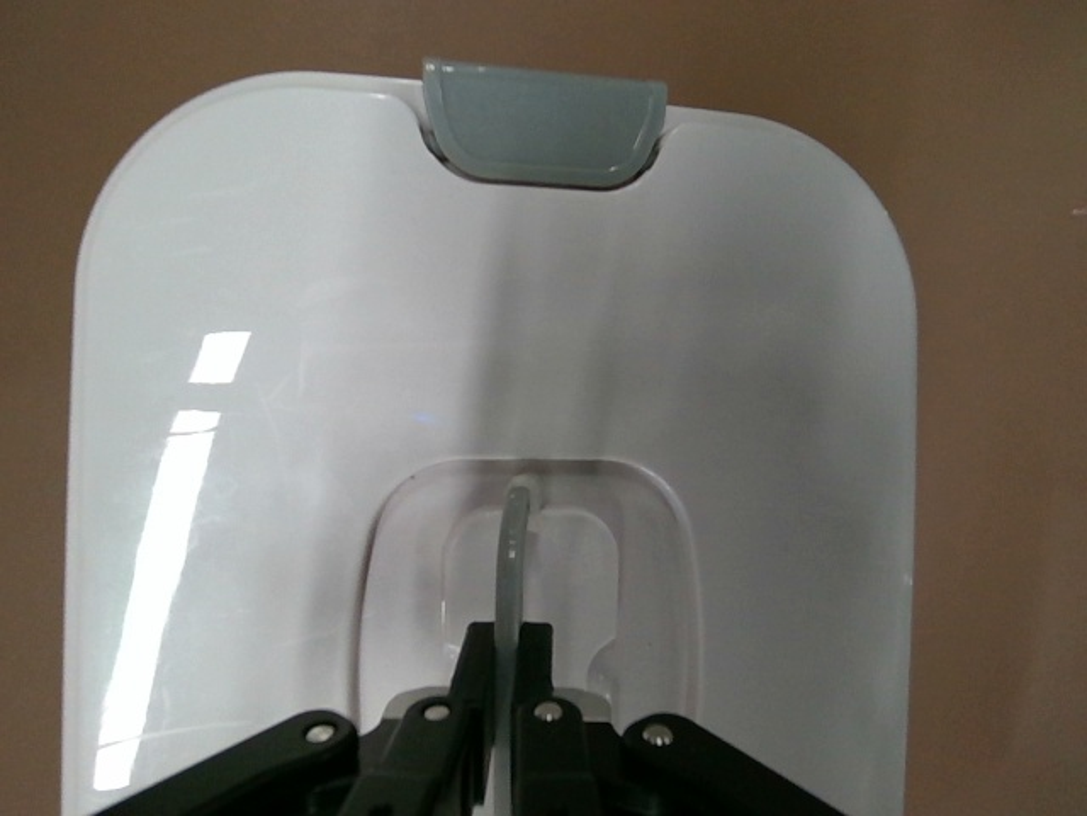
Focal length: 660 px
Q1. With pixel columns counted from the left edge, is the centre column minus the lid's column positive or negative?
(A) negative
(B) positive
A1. (A)

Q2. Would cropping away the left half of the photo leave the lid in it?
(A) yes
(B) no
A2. (A)

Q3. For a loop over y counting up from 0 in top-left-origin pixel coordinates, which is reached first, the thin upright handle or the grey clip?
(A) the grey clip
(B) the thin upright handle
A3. (A)

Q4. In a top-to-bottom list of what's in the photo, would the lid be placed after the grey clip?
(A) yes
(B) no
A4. (A)

